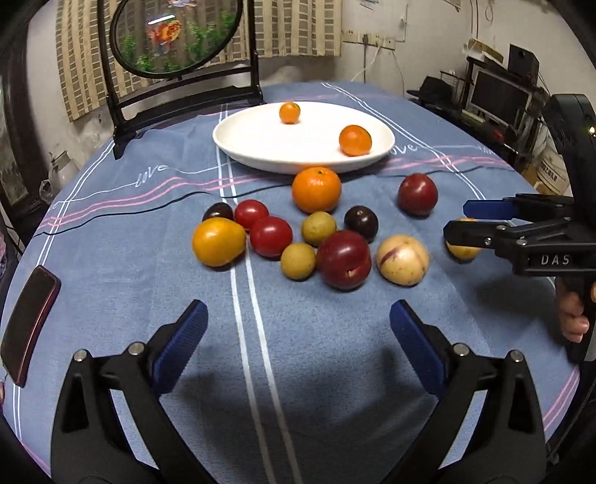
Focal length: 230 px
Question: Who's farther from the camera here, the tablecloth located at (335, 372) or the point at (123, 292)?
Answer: point at (123, 292)

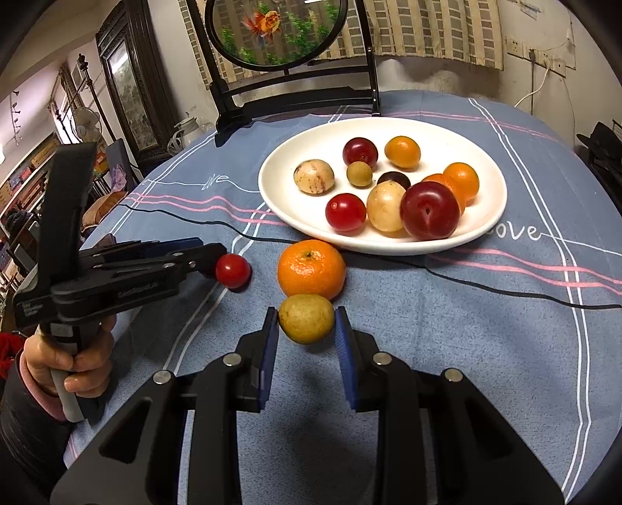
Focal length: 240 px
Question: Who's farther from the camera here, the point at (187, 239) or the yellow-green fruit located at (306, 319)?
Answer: point at (187, 239)

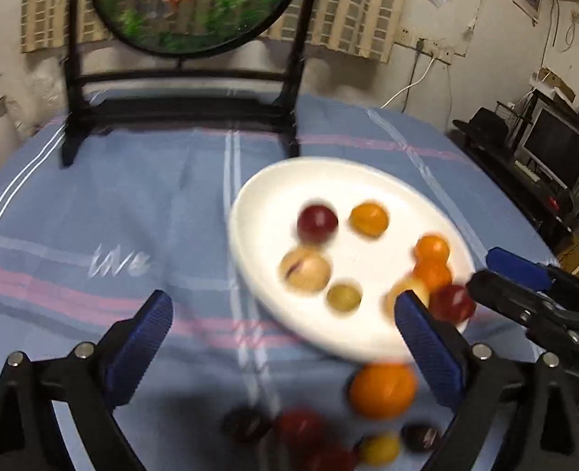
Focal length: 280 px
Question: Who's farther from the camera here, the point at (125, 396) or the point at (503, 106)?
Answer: point at (503, 106)

